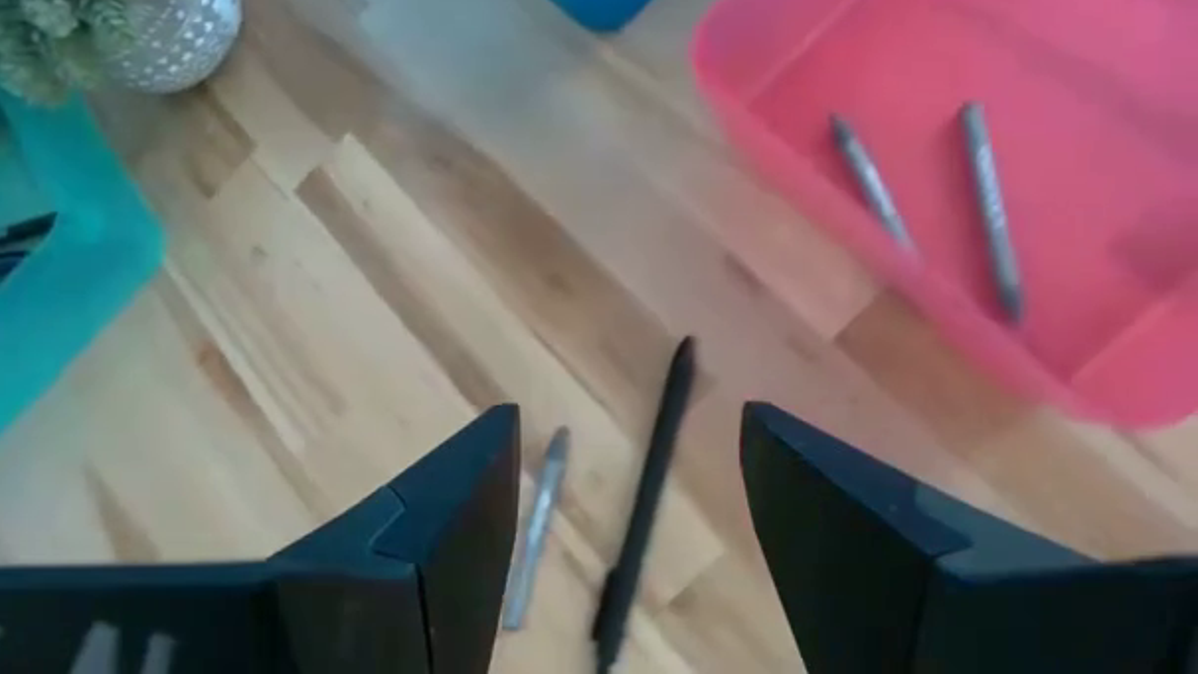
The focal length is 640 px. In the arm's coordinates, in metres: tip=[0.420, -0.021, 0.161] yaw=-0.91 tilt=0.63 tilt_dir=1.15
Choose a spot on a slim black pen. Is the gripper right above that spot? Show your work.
Slim black pen: pixel (625, 576)
Going straight down, the gripper lands at: (735, 439)
Offset right in the image ≈ -0.046 m
Offset up in the image ≈ -0.056 m
Image right, in the arm's axes = (cos(yaw), sin(yaw)) = (cos(-0.91), sin(-0.91)) = (0.614, -0.790)
Image up, in the arm's axes = (-sin(yaw), cos(yaw)) = (0.790, 0.614)
Move = offset right × image right + offset up × image up = -0.046 × (0.614, -0.790) + (-0.056) × (0.790, 0.614) = (-0.072, 0.002) m
New position = tip + move = (0.420, -0.021) + (-0.072, 0.002) = (0.348, -0.019) m
Length of the move = √((-0.072)² + 0.002²) = 0.072 m
Lined up (within 0.02 m)? 0.072 ≥ 0.02, so no
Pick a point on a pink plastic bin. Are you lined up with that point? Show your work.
Pink plastic bin: pixel (878, 42)
Going straight down, the gripper lands at: (735, 439)
Offset right in the image ≈ 0.067 m
Offset up in the image ≈ 0.168 m
Image right, in the arm's axes = (cos(yaw), sin(yaw)) = (cos(-0.91), sin(-0.91)) = (0.614, -0.790)
Image up, in the arm's axes = (-sin(yaw), cos(yaw)) = (0.790, 0.614)
Move = offset right × image right + offset up × image up = 0.067 × (0.614, -0.790) + 0.168 × (0.790, 0.614) = (0.174, 0.050) m
New position = tip + move = (0.420, -0.021) + (0.174, 0.050) = (0.594, 0.029) m
Length of the move = √(0.174² + 0.050²) = 0.181 m
Lined up (within 0.02 m)? 0.181 ≥ 0.02, so no
